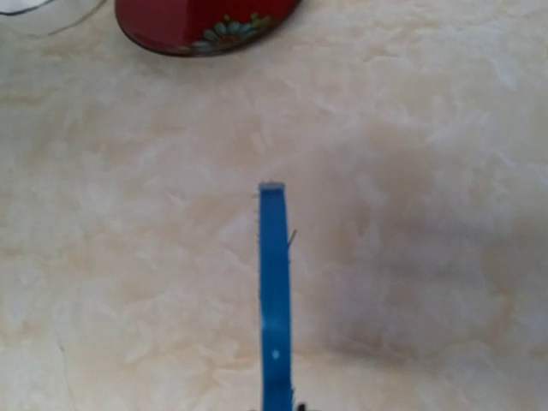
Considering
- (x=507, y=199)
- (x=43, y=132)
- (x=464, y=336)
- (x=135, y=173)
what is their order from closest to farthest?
(x=464, y=336) → (x=507, y=199) → (x=135, y=173) → (x=43, y=132)

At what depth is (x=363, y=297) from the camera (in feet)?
0.81

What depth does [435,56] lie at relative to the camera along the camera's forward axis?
29.8 cm

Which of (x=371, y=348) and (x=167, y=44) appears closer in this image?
(x=371, y=348)

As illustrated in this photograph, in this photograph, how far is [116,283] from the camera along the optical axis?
0.877ft

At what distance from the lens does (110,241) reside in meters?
0.28

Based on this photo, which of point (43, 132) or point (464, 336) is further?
point (43, 132)

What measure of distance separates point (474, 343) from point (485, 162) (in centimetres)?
11.5

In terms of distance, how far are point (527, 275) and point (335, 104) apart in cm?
16.6

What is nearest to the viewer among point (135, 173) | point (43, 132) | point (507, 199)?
point (507, 199)

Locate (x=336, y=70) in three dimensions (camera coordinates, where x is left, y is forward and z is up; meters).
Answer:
(-0.048, 0.302, 0.096)

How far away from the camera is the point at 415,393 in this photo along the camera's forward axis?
0.22 m

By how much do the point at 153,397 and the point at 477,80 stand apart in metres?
0.30

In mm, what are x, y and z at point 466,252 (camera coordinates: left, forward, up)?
(-118, 248, -28)

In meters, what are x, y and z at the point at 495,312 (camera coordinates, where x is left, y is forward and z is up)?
(-0.131, 0.234, -0.062)

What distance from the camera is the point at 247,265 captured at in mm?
262

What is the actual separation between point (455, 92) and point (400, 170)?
75 mm

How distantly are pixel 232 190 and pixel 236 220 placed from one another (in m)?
0.02

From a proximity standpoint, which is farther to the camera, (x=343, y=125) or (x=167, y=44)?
(x=167, y=44)

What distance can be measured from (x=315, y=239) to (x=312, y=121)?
82 millimetres

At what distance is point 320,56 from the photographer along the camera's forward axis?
1.011 ft

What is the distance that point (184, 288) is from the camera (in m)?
0.26

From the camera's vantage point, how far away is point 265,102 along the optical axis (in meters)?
0.30
